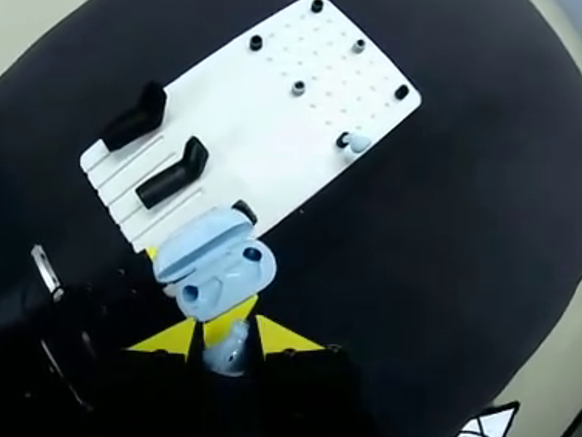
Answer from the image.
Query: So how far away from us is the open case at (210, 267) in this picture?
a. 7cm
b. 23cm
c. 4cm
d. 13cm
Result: d
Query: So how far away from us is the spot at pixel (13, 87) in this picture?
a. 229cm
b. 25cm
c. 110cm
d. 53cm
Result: b
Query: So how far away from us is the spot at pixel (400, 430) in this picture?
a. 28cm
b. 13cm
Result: a
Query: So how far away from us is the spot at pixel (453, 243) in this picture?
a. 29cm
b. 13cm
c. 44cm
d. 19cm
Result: a
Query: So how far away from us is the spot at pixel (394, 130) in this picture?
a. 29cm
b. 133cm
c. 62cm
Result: a
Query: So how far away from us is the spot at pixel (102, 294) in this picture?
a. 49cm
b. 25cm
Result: b
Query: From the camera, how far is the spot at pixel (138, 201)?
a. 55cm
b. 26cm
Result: b
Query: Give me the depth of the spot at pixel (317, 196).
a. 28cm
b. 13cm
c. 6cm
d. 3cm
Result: a
